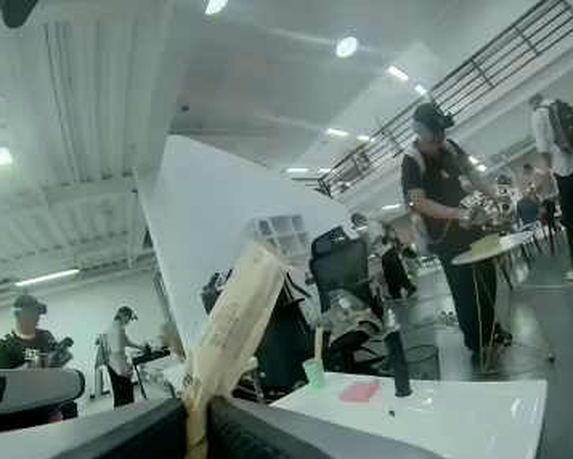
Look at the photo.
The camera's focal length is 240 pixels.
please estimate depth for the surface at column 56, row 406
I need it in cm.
Its depth is about 9.0 cm.
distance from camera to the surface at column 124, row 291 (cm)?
I'd say 397.2 cm.
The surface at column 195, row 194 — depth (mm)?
Its depth is about 3131 mm.
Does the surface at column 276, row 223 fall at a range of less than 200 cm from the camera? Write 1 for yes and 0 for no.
0
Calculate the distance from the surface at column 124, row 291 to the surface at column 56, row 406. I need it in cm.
That's roughly 503.6 cm.
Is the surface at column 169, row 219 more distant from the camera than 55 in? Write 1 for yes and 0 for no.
1
